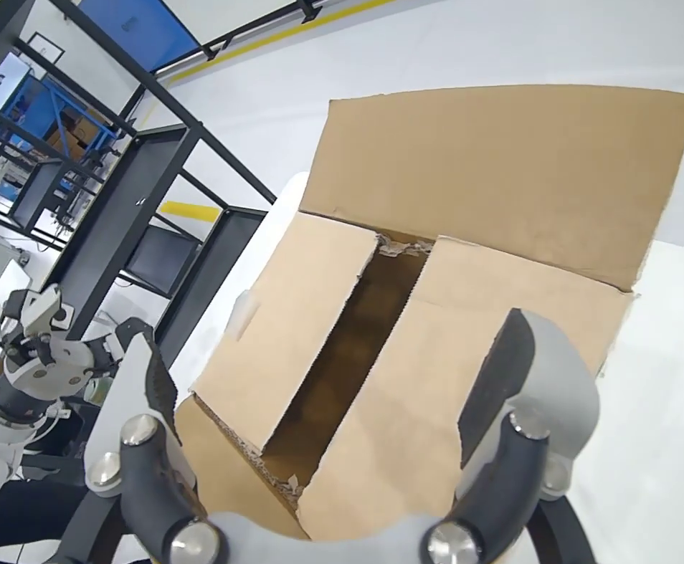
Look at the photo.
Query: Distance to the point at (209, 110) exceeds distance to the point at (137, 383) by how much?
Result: By about 260.9 cm.
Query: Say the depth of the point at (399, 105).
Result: It's 32.3 cm away.
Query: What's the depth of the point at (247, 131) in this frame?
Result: Maybe 223.8 cm.
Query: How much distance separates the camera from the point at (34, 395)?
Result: Roughly 33.4 cm.
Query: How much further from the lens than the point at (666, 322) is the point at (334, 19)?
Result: It's 202.2 cm farther away.
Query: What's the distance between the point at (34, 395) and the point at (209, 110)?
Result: About 286.1 cm, straight-line.
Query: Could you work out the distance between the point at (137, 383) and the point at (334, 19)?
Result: About 285.3 cm apart.
